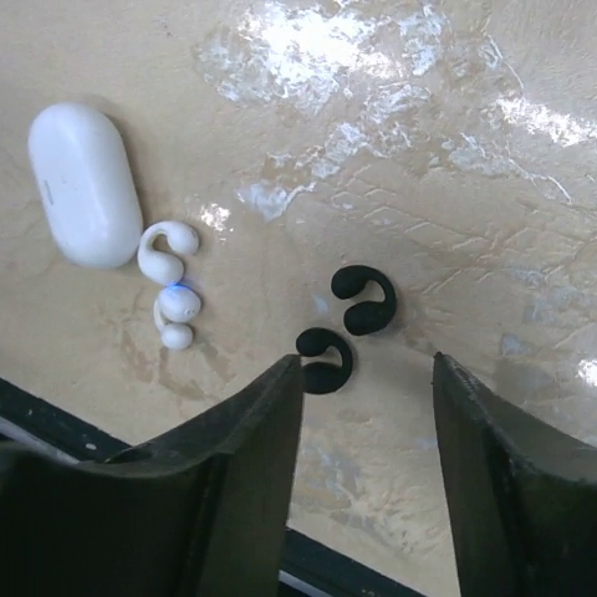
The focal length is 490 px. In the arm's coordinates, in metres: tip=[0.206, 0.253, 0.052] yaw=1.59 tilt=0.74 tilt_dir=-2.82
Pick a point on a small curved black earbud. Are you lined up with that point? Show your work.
Small curved black earbud: at (370, 316)
Where the gripper would land if lowered vertically: (397, 332)
Offset right in the picture ~ -0.008 m
Offset up in the picture ~ 0.007 m
Picture right, in the arm's axes = (cos(yaw), sin(yaw)) = (cos(1.59), sin(1.59)) = (-0.019, 1.000)
Picture up, in the arm's axes = (-sin(yaw), cos(yaw)) = (-1.000, -0.019)
Move = offset right * picture right + offset up * picture up = -0.008 * (-0.019, 1.000) + 0.007 * (-1.000, -0.019) = (-0.007, -0.008) m
Target = tip + move = (0.206, 0.253) + (-0.007, -0.008) = (0.199, 0.245) m
Length of the move = sqrt((-0.007)**2 + (-0.008)**2) = 0.011 m
Lined up (within 0.02 m)? 0.011 < 0.02, so yes
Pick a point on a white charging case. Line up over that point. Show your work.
White charging case: at (77, 152)
Where the gripper would land if lowered vertically: (397, 332)
Offset right in the picture ~ -0.121 m
Offset up in the picture ~ 0.069 m
Picture right, in the arm's axes = (cos(yaw), sin(yaw)) = (cos(1.59), sin(1.59)) = (-0.019, 1.000)
Picture up, in the arm's axes = (-sin(yaw), cos(yaw)) = (-1.000, -0.019)
Move = offset right * picture right + offset up * picture up = -0.121 * (-0.019, 1.000) + 0.069 * (-1.000, -0.019) = (-0.067, -0.122) m
Target = tip + move = (0.206, 0.253) + (-0.067, -0.122) = (0.139, 0.131) m
Length of the move = sqrt((-0.067)**2 + (-0.122)**2) = 0.139 m
Lined up before the move (within 0.02 m)? 0.139 >= 0.02, so no
